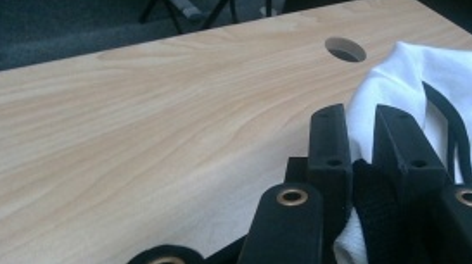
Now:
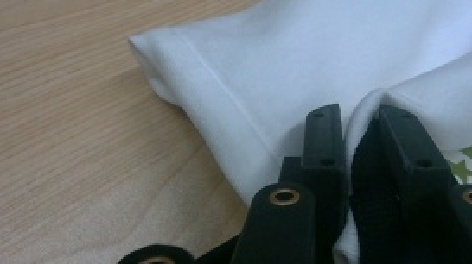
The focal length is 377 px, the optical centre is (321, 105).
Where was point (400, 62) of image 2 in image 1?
out of view
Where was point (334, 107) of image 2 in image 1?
moved
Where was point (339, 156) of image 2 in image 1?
on the gripper
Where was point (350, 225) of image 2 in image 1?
moved
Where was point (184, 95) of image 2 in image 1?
out of view
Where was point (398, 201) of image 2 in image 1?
on the gripper
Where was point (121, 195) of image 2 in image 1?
out of view
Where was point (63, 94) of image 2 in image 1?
out of view
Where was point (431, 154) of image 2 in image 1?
on the gripper
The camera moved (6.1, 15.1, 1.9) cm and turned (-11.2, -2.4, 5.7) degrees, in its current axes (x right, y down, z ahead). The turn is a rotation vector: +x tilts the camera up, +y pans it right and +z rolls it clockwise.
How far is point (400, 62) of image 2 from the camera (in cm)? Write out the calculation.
Match in image 1: out of view, so can't triangulate
Depth ≈ 14.6 cm
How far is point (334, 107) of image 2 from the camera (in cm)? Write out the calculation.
Match in image 1: it moved, so can't triangulate
Depth ≈ 10.8 cm
